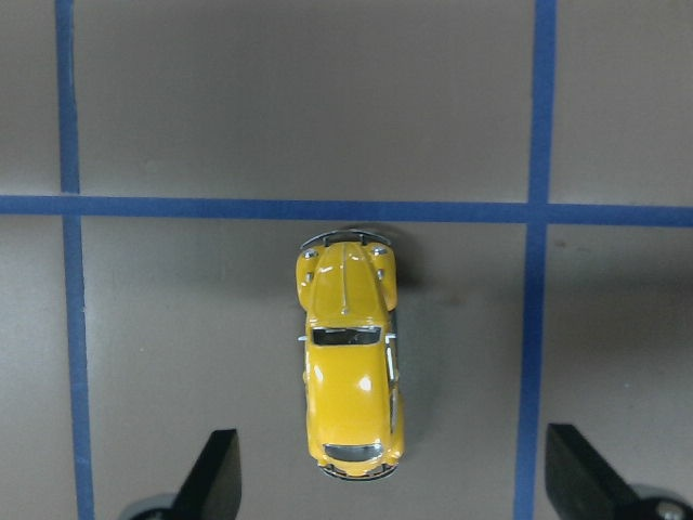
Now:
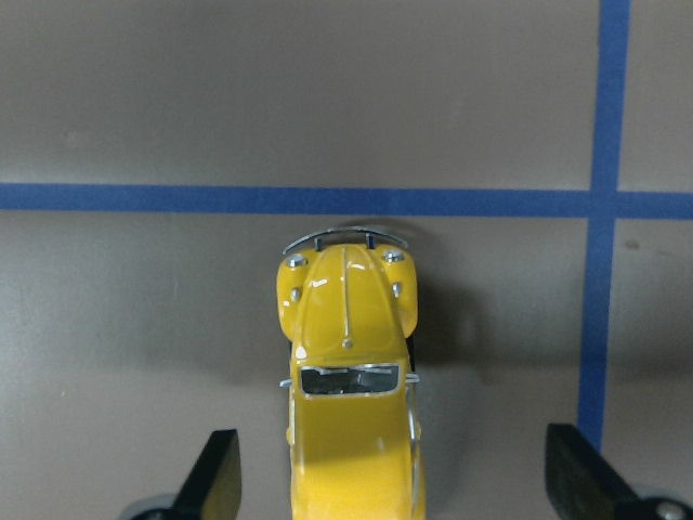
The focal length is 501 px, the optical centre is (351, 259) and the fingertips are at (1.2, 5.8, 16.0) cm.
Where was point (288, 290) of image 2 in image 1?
[304, 274]
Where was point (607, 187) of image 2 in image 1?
[540, 201]
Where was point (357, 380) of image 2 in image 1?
[352, 336]
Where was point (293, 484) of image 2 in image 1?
[308, 415]
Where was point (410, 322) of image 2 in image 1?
[391, 297]
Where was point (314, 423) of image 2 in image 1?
[322, 366]
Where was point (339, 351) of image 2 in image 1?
[339, 316]
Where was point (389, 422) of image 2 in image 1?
[374, 366]
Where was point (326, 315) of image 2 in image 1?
[330, 292]
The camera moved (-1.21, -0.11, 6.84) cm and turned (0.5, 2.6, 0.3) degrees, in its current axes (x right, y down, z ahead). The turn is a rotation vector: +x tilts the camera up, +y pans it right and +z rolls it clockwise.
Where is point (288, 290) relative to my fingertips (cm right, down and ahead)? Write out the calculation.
In image 1: (304, 274)
Lens distortion: small, but the shift is too small to rely on once the turn is undone
Depth ≈ 17.1 cm
Right of the camera = (x − centre x) × depth / focal length = (288 − 351) × 17.1 / 501 = -2.2 cm
Down from the camera = (y − centre y) × depth / focal length = (290 − 259) × 17.1 / 501 = 1.1 cm
Offset = (right, down, depth) − fingertips = (-2.2, 1.1, 17.1) − (1.2, 5.8, 16.0) = (-3.4, -4.7, 1.1) cm
Between the fingers? no
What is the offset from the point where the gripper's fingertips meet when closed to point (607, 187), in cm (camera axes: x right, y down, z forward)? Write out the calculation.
In image 1: (540, 201)
Lens distortion: small
Without the rotation = (540, 201) rotated by (-0.5, -2.6, -0.3) degrees = (514, 205)
Disparity in x = 514 − 607 = -93 px
Pixels from centre = 514 − 351 = 163 px
Depth = (focal length × move right − pixels from centre × move ahead) / disparity = (501 × (-1.21) − 163 × 6.84) / (-93) = (-606.21 − 1114.92) / (-93) = -1721.13 / (-93) = 18.5 cm
Right of the camera = (x − centre x) × depth / focal length = (607 − 351) × 18.5 / 501 = 9.5 cm
Down from the camera = (y − centre y) × depth / focal length = (187 − 259) × 18.5 / 501 = -2.7 cm
Offset = (right, down, depth) − fingertips = (9.5, -2.7, 18.5) − (1.2, 5.8, 16.0) = (8.3, -8.5, 2.5) cm
Between the fingers? no
